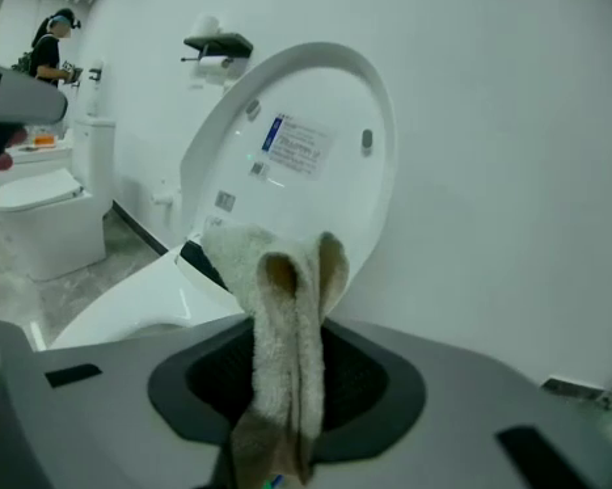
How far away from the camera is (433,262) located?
521mm

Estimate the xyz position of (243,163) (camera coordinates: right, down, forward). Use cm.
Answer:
(-14.0, -18.0, 40.3)

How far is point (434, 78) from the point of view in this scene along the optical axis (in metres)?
0.353

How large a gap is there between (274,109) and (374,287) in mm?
565

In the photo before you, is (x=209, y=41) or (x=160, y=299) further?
(x=209, y=41)

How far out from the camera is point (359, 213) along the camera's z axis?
36.8 centimetres

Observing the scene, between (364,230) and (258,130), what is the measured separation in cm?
30.9

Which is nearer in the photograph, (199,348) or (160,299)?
(199,348)

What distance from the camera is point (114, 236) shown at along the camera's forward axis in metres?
0.926

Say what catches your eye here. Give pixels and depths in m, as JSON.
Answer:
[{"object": "folded cloth", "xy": [285, 321], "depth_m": 0.098}]

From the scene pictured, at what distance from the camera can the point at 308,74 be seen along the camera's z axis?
0.339 m

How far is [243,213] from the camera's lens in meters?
0.423

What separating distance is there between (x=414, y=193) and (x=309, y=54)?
0.421 metres

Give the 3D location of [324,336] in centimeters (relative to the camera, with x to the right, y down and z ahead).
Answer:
(1.0, 4.7, 9.8)

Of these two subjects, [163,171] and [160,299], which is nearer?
[160,299]

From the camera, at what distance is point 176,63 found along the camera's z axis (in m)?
0.562

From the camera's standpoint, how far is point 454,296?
0.531 m

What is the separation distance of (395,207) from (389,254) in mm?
137
